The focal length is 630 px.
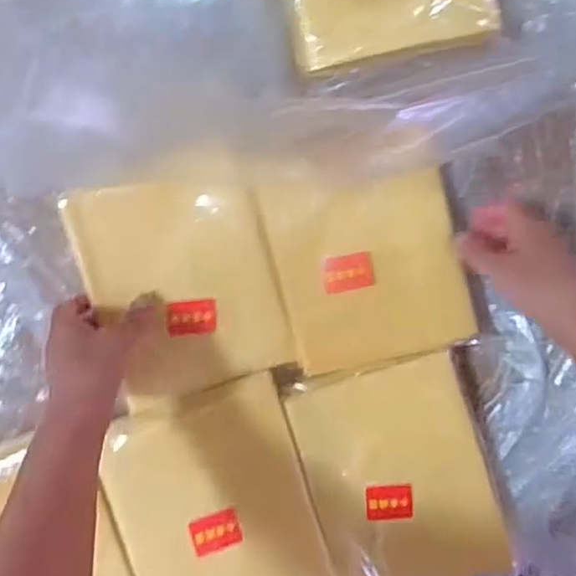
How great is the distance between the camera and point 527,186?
567 mm

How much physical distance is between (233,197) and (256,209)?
2.3 centimetres

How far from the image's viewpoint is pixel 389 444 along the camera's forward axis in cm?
58.5

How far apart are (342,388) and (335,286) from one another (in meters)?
0.09

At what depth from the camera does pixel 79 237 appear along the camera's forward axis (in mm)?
533

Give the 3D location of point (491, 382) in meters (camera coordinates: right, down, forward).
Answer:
(0.191, 0.081, 0.608)

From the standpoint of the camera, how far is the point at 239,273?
1.830ft

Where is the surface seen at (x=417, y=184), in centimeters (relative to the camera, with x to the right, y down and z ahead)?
(11.0, -9.0, 51.6)

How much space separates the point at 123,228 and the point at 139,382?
13.3 cm

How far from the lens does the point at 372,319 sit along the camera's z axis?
55.6 centimetres

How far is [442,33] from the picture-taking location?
0.43 metres

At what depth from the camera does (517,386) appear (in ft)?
1.95

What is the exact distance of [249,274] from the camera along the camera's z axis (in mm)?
557

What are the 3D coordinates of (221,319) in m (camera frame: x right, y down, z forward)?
(-0.056, 0.021, 0.566)

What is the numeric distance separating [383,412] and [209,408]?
0.15 m

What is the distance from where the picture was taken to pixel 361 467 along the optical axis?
1.938 feet
